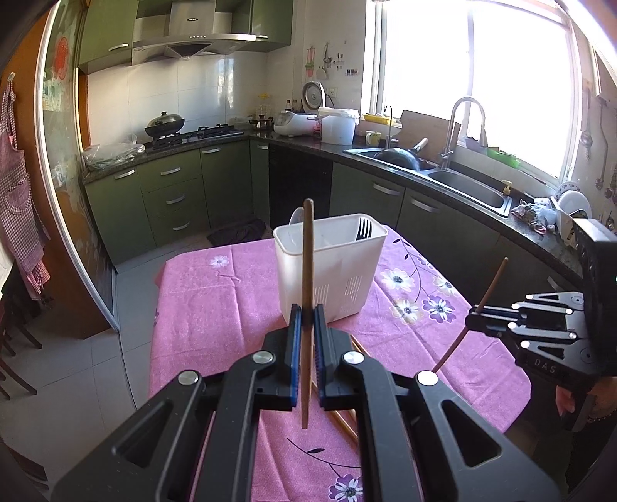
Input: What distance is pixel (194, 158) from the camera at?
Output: 1.426 m
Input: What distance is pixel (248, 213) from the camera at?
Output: 1.970 m
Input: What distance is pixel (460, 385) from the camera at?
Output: 0.262 m
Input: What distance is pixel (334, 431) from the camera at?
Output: 0.227 m
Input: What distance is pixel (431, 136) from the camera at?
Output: 1.074 m
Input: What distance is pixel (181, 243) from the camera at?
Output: 1.696 m
